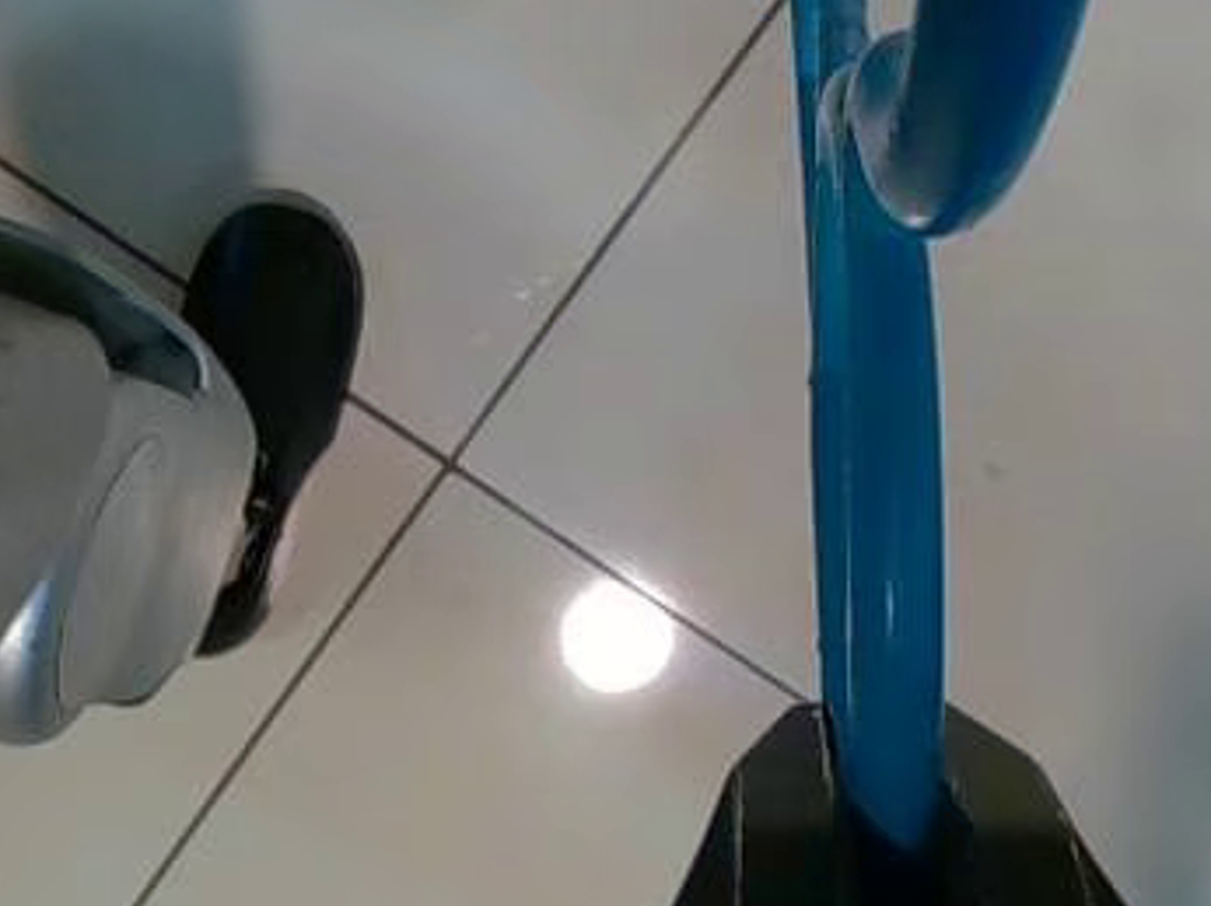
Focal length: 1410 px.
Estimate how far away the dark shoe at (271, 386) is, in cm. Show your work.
Actual span ≈ 16.8 cm
Edges: (271, 197), (271, 592)
Span in pixels = 592 − 197 = 395 px
Depth = focal length × actual span / span in pixels = 1410 × 16.8 / 395 = 60.0 cm
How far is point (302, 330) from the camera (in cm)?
57.6
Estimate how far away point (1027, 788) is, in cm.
8.6
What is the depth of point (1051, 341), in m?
0.638
